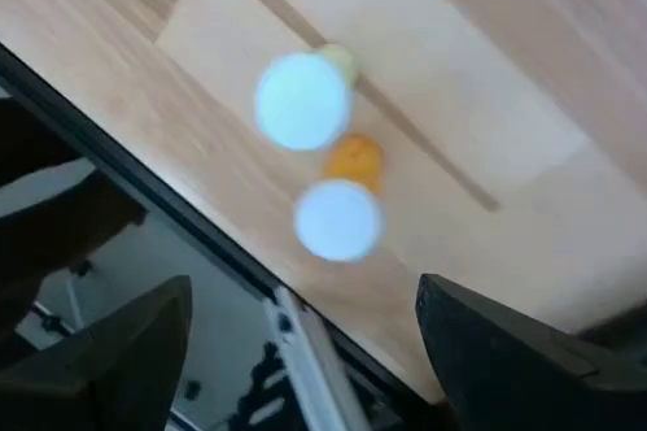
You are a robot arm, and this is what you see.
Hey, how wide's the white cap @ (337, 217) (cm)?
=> Close to 2.5 centimeters.
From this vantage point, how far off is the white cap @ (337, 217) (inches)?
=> Estimated at 4.9 inches.
